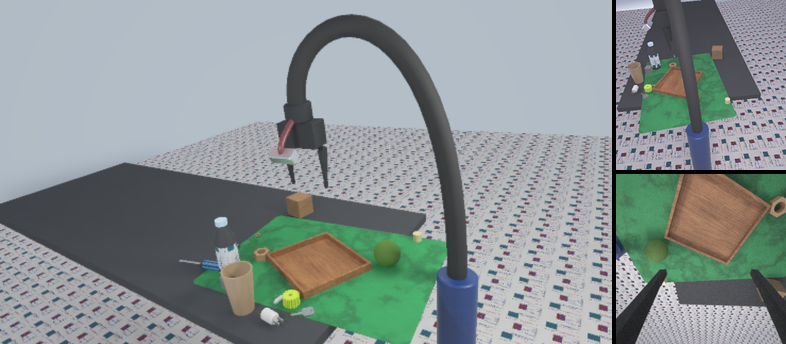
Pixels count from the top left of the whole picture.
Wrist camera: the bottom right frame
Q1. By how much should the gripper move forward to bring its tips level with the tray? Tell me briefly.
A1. Around 223mm to go.

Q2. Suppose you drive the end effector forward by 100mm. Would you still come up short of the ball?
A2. yes

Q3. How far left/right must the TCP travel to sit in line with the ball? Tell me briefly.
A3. 142mm left to line up with the ball.

